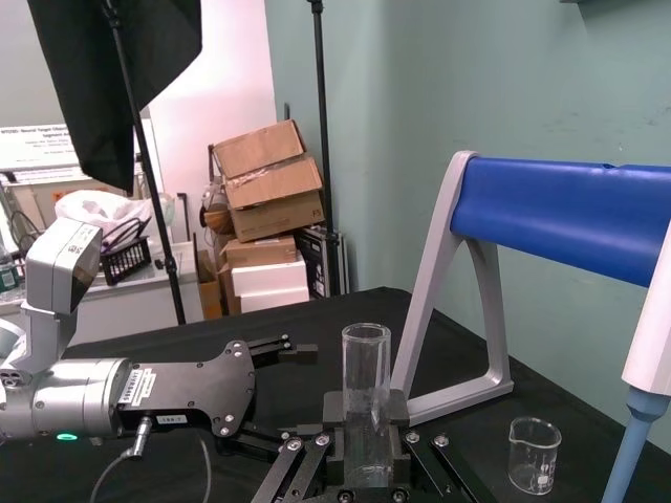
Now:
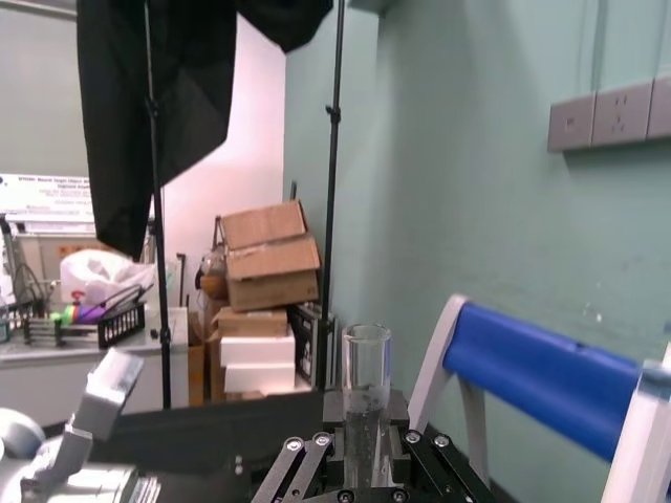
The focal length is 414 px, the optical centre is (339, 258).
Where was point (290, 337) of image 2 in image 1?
[301, 262]
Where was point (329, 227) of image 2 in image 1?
[324, 135]
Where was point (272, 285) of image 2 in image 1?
[275, 211]
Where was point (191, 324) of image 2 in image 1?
[201, 260]
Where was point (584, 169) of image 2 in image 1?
[603, 17]
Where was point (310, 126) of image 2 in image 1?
[296, 36]
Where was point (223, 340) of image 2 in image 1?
[234, 270]
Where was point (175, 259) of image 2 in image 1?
[176, 199]
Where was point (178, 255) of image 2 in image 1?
[179, 194]
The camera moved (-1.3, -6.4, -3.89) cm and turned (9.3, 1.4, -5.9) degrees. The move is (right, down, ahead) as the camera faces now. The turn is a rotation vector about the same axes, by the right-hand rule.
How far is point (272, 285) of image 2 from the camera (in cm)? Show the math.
Match in image 1: (275, 211)
Lens distortion: small
With the camera's turn undone = (275, 211) rotated by (-9.3, -1.4, 5.9) degrees = (267, 271)
Shift in y = 271 - 285 = -14 px
Pixels from centre = 271 - 258 = 13 px
Depth = (focal length * move down - pixels from centre * move ahead) / shift = (414 * (-6.4) - 13 * (-3.89)) / (-14) = (-2649.6 - (-50.57)) / (-14) = -2599.03 / (-14) = 185.6 cm
